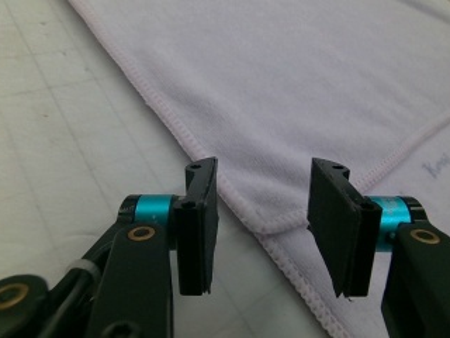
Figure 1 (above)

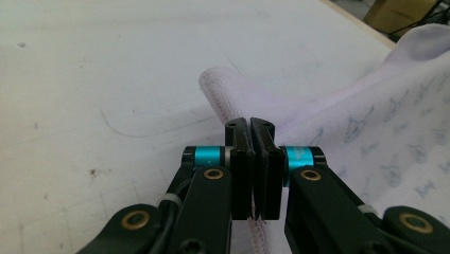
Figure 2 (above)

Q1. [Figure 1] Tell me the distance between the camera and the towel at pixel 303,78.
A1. From where the picture was taken, the towel at pixel 303,78 is about 7.4 in away.

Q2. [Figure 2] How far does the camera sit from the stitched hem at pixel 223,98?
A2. The stitched hem at pixel 223,98 lies at roughly 4.8 in from the camera.

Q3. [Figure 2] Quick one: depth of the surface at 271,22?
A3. The surface at 271,22 lies at roughly 14.2 in from the camera.

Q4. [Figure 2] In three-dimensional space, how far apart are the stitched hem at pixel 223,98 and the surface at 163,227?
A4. Taking depth into account, the stitched hem at pixel 223,98 and the surface at 163,227 are 3.1 in apart.

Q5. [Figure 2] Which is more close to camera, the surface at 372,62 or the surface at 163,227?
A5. Between the surface at 372,62 and the surface at 163,227, the one closer to the camera is the surface at 163,227.

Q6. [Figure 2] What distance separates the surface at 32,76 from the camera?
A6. The z-distance from the camera to the surface at 32,76 is 7.4 in.

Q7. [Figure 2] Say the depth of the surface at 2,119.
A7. From where the picture was taken, the surface at 2,119 is about 6.2 in away.

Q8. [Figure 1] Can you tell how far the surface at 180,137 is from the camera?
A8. The image puts the surface at 180,137 at a depth of 5.2 in.

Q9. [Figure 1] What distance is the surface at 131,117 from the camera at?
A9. The image puts the surface at 131,117 at a depth of 5.4 in.

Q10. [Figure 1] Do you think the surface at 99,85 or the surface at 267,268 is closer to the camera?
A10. Comparing how far the surface at 99,85 and the surface at 267,268 are from the camera, the nearer is the surface at 267,268.

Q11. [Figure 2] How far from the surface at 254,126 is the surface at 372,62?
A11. The direct distance between the surface at 372,62 and the surface at 254,126 works out to 13.8 in.

